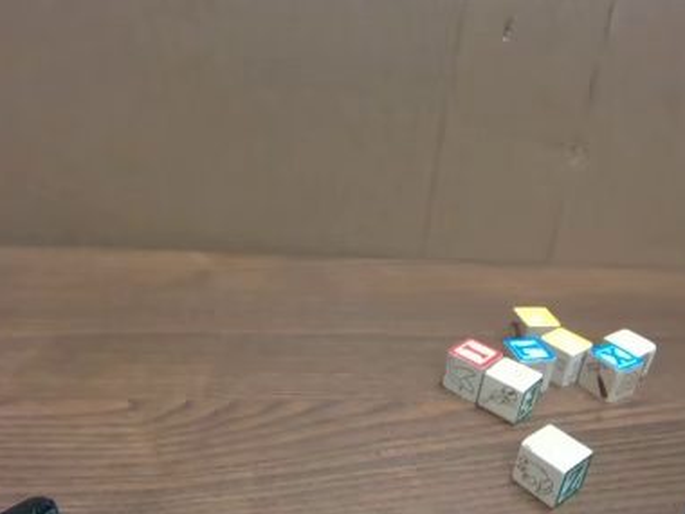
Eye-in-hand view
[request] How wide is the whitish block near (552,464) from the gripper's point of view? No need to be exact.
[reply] 4 centimeters
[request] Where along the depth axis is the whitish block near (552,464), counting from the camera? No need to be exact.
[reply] 33 centimeters
